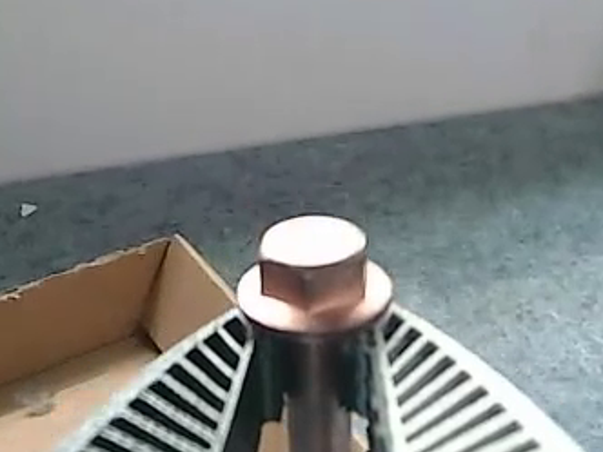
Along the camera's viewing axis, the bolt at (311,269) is 116 mm out.
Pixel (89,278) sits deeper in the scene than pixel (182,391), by 267 mm.
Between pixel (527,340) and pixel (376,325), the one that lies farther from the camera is pixel (527,340).
